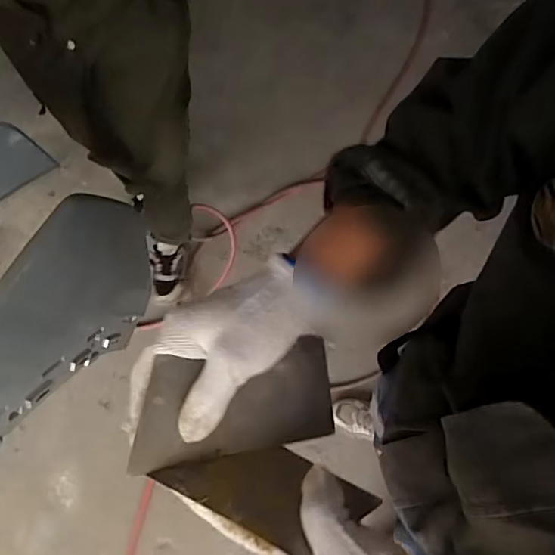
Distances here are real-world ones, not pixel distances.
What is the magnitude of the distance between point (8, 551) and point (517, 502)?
144.1 centimetres

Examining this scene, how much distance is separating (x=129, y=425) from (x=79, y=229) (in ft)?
2.212

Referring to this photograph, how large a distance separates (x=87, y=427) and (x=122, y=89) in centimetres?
89.3

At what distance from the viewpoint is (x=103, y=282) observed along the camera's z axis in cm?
104.2

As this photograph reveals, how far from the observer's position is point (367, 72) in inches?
74.47

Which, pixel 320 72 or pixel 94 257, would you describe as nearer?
pixel 94 257

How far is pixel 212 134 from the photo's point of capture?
1853mm

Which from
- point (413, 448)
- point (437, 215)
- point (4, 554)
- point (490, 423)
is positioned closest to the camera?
point (490, 423)

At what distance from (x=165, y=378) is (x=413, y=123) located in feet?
0.820

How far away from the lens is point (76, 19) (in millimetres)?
894

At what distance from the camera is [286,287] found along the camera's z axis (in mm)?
332

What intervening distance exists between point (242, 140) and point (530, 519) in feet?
5.890

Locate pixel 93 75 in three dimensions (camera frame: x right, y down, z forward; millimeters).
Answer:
(-363, -397, 1010)

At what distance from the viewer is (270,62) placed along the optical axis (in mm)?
1779

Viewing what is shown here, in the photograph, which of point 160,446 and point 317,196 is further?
point 317,196

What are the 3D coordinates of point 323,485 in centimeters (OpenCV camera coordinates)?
(2.7, 12.3, 30.2)

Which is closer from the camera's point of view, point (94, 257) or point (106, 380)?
point (94, 257)

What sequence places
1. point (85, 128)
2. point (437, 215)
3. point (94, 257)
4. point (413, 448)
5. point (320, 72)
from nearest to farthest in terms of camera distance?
point (437, 215) → point (413, 448) → point (94, 257) → point (85, 128) → point (320, 72)

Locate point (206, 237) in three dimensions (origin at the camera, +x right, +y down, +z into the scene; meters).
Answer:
(-0.225, -0.128, 1.615)

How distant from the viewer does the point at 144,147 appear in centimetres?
118.7

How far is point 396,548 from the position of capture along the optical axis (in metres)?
0.288

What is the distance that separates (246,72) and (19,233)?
3.021 feet

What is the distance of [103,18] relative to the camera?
0.901m
